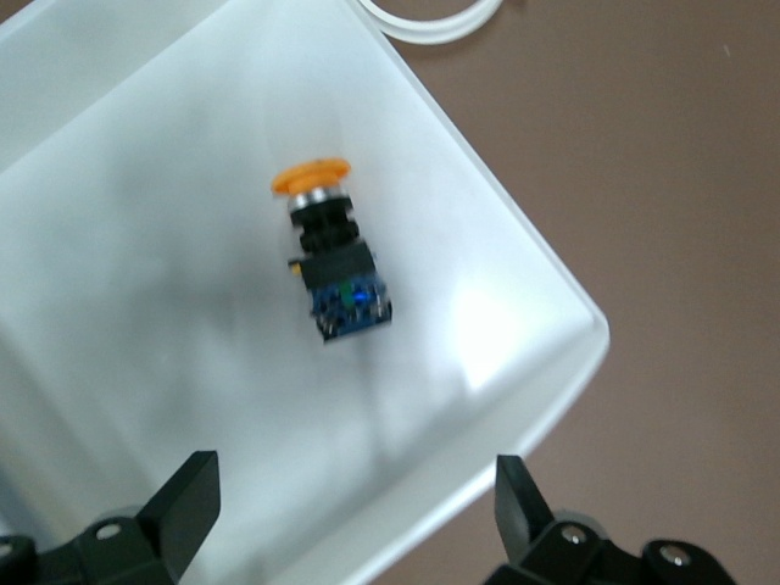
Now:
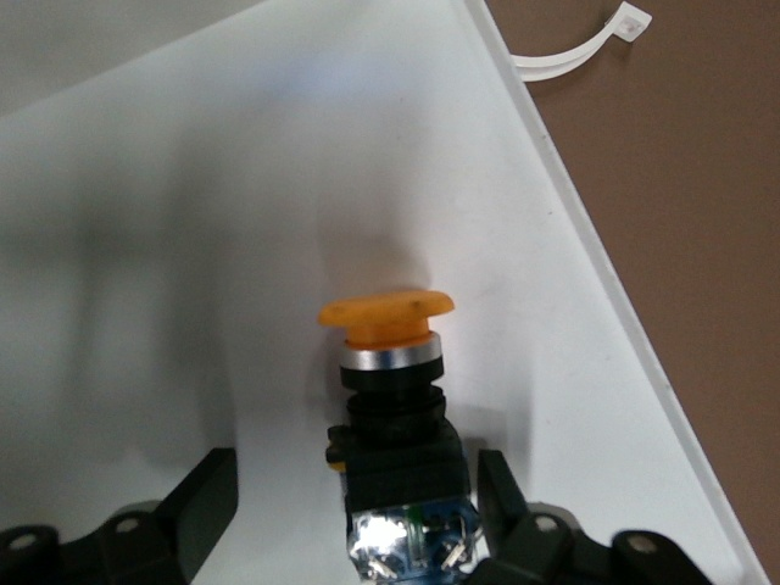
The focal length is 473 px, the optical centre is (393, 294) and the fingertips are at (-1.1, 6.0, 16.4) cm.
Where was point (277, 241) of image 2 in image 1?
[246, 153]
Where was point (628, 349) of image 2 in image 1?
[483, 181]
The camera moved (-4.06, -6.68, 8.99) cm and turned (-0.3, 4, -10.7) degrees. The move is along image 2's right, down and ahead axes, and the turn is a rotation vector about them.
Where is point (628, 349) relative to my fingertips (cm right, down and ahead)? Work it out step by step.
Match in image 1: (483, 181)
Lens distortion: small
Corrected for the turn = (483, 181) rotated by (0.3, -4, 10.7) degrees = (469, 195)
Parallax in x = 469 - 628 = -159 px
Pixels from centre = 469 - 393 = 76 px
Depth = (focal length * move right - pixels from centre * move ahead) / parallax = (473 * (-4.06) - 76 * 8.99) / (-159) = (-1920.38 - 683.24) / (-159) = -2603.62 / (-159) = 16.4 cm
Right of the camera = (x - centre x) * depth / focal length = (628 - 393) * 16.4 / 473 = 8.1 cm
Down from the camera = (y - centre y) * depth / focal length = (349 - 294) * 16.4 / 473 = 1.9 cm
Offset = (right, down, depth) - fingertips = (8.1, 1.9, 16.4) - (-1.1, 6.0, 16.4) = (9.2, -4.1, 0.0) cm
Is that point where the fingertips would close? no
